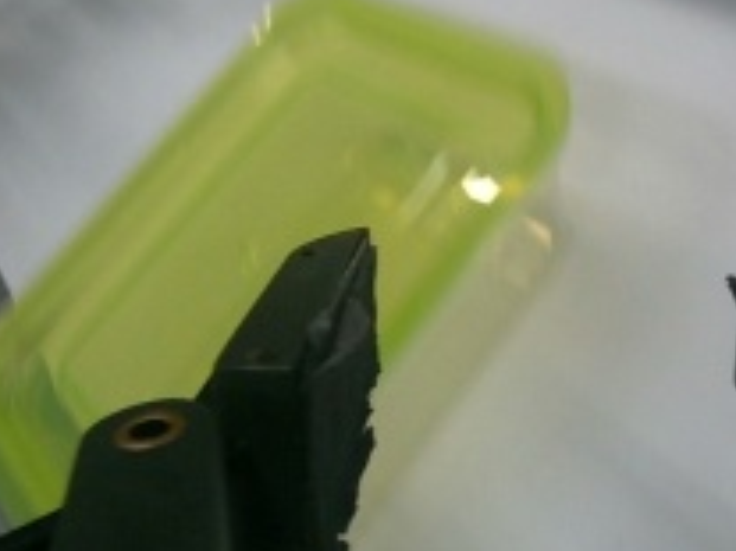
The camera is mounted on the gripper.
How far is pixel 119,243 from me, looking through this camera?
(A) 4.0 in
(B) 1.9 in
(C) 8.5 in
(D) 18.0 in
(C) 8.5 in
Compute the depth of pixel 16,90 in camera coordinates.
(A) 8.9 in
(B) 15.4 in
(B) 15.4 in
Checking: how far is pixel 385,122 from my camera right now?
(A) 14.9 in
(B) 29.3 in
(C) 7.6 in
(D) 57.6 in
(C) 7.6 in
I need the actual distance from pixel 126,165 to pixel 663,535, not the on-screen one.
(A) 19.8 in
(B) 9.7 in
(B) 9.7 in
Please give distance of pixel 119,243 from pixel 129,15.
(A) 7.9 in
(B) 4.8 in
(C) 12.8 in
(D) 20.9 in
(A) 7.9 in
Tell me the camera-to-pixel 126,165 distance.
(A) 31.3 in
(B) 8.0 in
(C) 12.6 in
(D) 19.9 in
(C) 12.6 in
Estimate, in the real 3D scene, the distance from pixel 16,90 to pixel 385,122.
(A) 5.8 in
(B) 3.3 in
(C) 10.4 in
(C) 10.4 in
